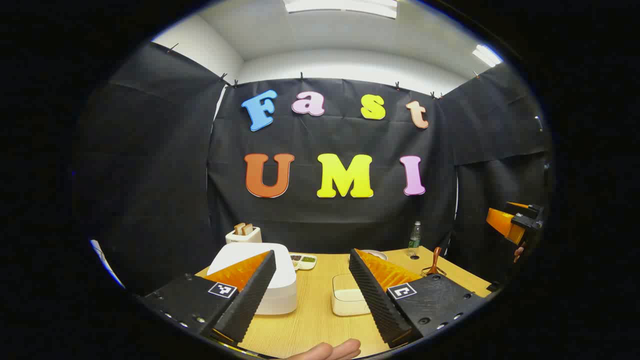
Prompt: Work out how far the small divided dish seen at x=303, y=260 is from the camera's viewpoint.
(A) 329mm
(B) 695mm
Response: B

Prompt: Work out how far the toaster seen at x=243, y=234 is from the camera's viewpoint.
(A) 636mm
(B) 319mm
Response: A

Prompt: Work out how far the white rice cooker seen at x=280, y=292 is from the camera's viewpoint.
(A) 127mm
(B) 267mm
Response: B

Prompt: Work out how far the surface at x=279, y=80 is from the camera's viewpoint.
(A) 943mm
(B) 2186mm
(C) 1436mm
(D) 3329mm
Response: A

